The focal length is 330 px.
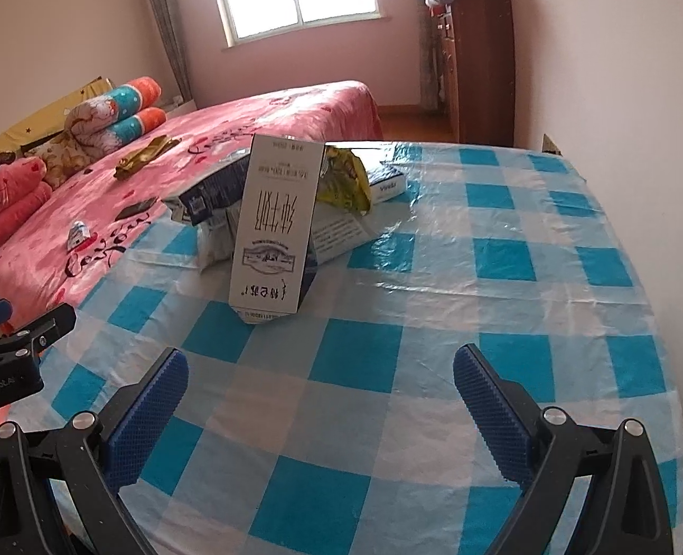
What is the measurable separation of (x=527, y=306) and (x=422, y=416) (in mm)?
124

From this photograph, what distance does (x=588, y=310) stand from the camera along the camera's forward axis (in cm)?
21.3

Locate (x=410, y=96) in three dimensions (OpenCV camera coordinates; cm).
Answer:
(59.9, -149.9, 238.3)

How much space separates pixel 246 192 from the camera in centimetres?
22.5

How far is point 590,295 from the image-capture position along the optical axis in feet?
0.731

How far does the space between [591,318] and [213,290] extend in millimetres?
336

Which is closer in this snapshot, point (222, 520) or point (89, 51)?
point (222, 520)

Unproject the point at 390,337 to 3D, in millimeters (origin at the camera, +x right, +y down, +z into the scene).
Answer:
(36, 43, 231)

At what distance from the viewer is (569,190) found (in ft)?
1.113

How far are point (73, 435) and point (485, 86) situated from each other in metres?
1.767

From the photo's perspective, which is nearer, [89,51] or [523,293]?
[523,293]

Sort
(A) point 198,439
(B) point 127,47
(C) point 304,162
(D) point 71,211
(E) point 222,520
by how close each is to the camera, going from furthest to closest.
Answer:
(B) point 127,47
(D) point 71,211
(C) point 304,162
(A) point 198,439
(E) point 222,520

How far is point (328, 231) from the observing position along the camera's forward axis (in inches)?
11.33

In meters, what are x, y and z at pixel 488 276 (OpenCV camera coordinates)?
(0.126, 0.000, 0.260)

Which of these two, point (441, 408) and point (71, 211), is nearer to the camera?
point (441, 408)

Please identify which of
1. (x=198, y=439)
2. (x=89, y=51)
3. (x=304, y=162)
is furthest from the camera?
(x=89, y=51)

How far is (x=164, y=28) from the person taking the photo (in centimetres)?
206.4

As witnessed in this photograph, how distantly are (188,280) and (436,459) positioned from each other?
0.274 metres

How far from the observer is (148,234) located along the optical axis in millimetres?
383

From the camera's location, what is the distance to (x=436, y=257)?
28.5cm

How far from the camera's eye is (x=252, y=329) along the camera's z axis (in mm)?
251

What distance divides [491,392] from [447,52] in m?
1.981

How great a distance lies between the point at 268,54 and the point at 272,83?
0.286 m
